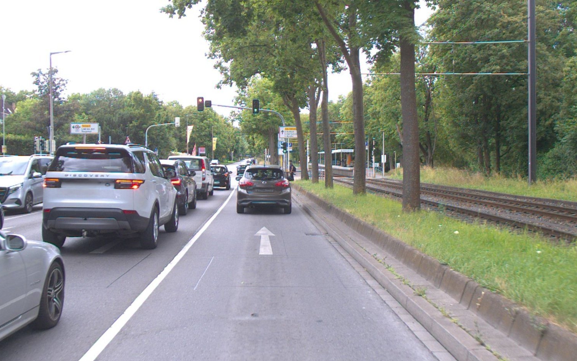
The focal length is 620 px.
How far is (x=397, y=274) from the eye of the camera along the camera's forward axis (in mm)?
7978

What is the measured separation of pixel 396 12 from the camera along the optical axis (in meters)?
12.6

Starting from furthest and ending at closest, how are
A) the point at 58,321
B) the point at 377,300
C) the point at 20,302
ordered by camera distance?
the point at 377,300, the point at 58,321, the point at 20,302

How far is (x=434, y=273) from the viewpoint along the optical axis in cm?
760

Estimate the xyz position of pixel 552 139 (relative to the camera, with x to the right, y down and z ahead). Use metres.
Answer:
(15.74, -2.35, 37.27)

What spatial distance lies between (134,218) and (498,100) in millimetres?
31716

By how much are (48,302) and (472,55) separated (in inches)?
1370

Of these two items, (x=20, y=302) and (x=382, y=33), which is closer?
(x=20, y=302)

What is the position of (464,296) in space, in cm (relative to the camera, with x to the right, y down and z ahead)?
(180, 113, 640)

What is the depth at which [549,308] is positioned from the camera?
483 centimetres

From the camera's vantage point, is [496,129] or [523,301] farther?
[496,129]

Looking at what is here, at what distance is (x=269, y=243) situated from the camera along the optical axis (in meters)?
12.3

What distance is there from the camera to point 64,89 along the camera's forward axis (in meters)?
77.5

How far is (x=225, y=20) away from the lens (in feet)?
54.5

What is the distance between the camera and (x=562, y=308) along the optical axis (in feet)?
15.6

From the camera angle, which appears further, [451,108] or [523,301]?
[451,108]

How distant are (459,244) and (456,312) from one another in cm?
214

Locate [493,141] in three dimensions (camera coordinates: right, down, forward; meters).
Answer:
(15.89, -2.92, 48.29)

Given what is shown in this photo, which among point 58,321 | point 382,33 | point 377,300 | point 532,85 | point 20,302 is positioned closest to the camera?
point 20,302

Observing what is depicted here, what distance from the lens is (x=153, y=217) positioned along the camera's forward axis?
434 inches

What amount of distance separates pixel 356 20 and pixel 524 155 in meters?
28.7

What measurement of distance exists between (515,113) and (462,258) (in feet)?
110

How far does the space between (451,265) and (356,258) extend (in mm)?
3354
